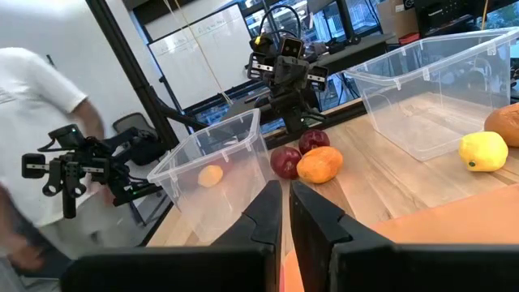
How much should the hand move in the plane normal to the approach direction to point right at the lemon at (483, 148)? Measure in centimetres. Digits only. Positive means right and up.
(26.8, -6.4)
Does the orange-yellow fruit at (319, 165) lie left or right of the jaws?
right
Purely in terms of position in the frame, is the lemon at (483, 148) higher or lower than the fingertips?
higher
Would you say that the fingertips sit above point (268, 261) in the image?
yes
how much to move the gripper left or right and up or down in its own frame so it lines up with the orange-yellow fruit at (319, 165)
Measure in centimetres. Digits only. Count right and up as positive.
(8.6, -13.9)
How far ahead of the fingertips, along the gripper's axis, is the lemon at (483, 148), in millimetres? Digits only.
216
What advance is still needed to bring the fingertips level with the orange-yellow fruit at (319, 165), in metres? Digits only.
0.329
